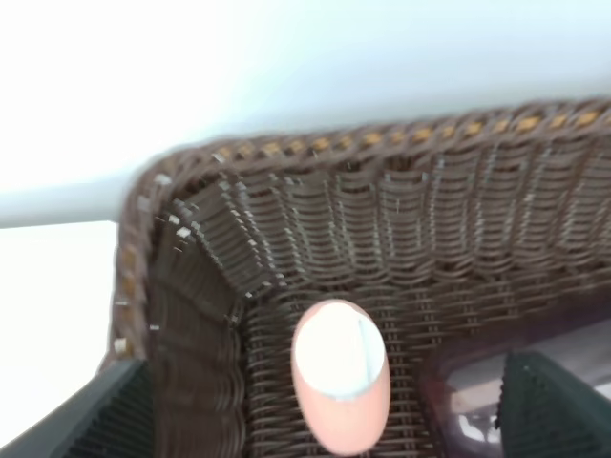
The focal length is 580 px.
To reach the dark basket seen at <454, 226>, the hand has to go right.
The forward distance from the fingertips along the gripper's pointing direction to the dark basket seen at <454, 226> is 15.1 cm.
